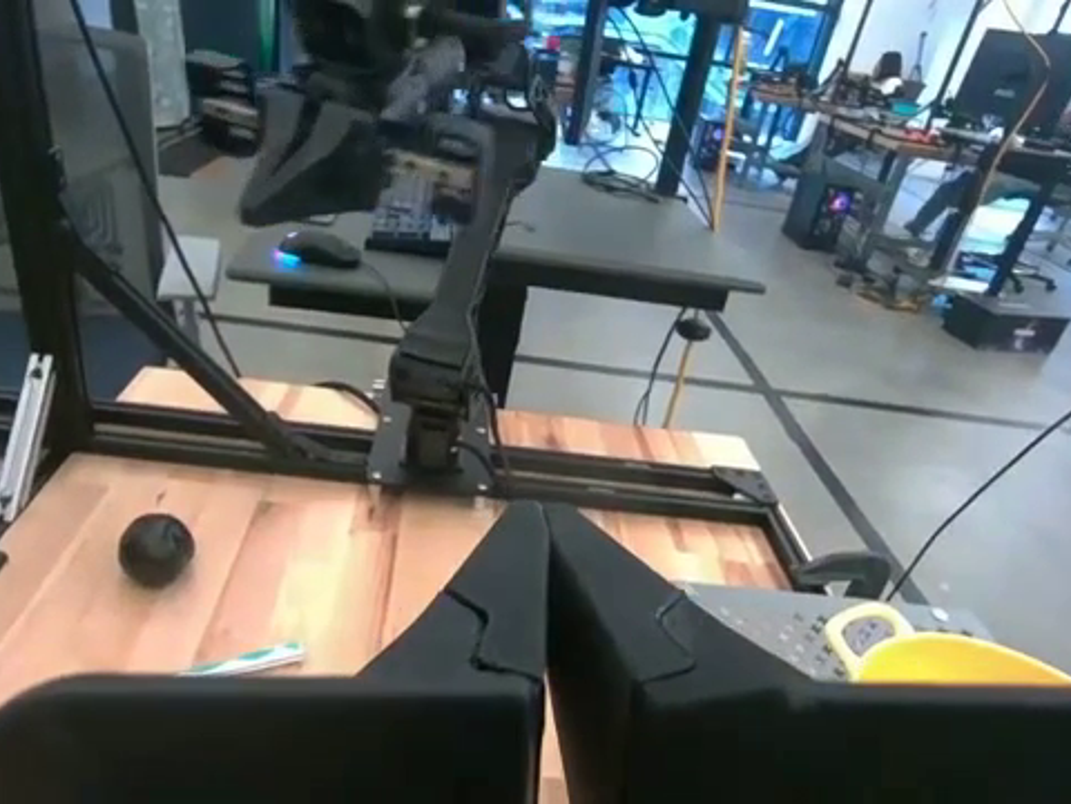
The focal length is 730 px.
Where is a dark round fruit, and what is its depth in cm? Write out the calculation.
Location: (159, 546)
Endpoints: (129, 524), (178, 573)
Size in pixels = √((178 − 129)² + (573 − 524)²) = 69 px
Physical size ≈ 5.6 cm
Distance from the camera = focal length × physical size ÷ size in pixels = 730 × 5.6 ÷ 69 = 59.2 cm
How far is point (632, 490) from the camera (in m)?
0.79
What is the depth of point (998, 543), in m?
2.35
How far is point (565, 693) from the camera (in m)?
0.09
